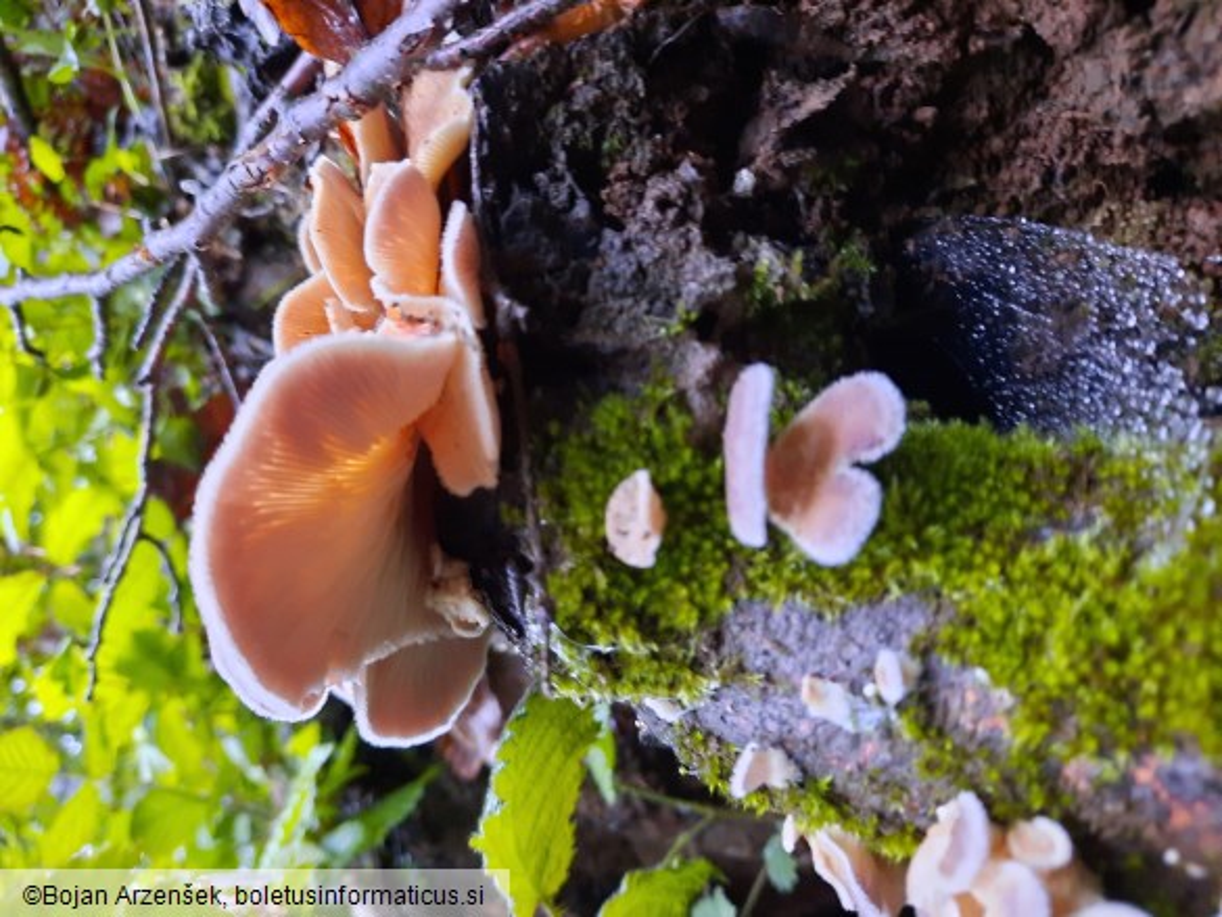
(1) Hey, how wide's the bare twig at 141,464? Give it in m.
Solution: 0.002 m
(2) Give me the range from the camera to the green leaf at 295,813. Give it in m.
Solution: 0.279 m
